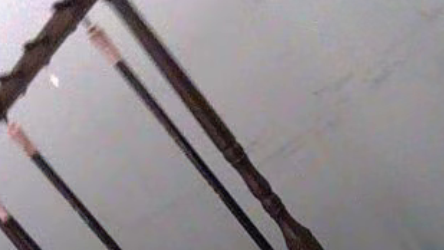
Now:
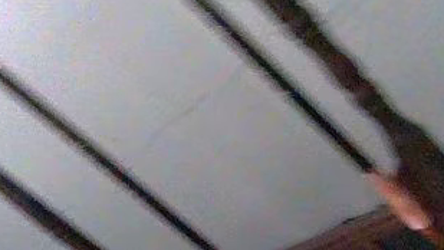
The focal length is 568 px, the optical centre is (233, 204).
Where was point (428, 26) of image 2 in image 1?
[349, 167]
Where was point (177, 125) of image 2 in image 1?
[160, 215]
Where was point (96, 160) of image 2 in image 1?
[91, 225]
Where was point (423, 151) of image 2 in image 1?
[305, 245]
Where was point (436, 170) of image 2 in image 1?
out of view
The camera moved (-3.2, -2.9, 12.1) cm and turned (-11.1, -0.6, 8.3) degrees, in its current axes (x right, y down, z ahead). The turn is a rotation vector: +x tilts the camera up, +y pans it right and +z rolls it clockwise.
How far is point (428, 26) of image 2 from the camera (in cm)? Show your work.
Same point in image 1: (349, 167)
Lens distortion: small
With the camera's turn undone = (349, 167) rotated by (11.1, 0.6, -8.3) degrees = (344, 36)
Parallax in x = 344 - 428 = -84 px
Pixels from centre = 344 - 233 = 111 px
Depth = (focal length * move right - pixels from centre * move ahead) / parallax = (568 * (-3.2) - 111 * 12.1) / (-84) = (-1817.6 - 1343.1) / (-84) = -3160.7 / (-84) = 37.6 cm
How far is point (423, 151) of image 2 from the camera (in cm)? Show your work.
Same point in image 1: (305, 245)
Lens distortion: small
With the camera's turn undone = (305, 245) rotated by (11.1, 0.6, -8.3) degrees = (309, 124)
Parallax in x = 309 - 423 = -114 px
Pixels from centre = 309 - 233 = 76 px
Depth = (focal length * move right - pixels from centre * move ahead) / parallax = (568 * (-3.2) - 76 * 12.1) / (-114) = (-1817.6 - 919.6) / (-114) = -2737.2 / (-114) = 24.0 cm
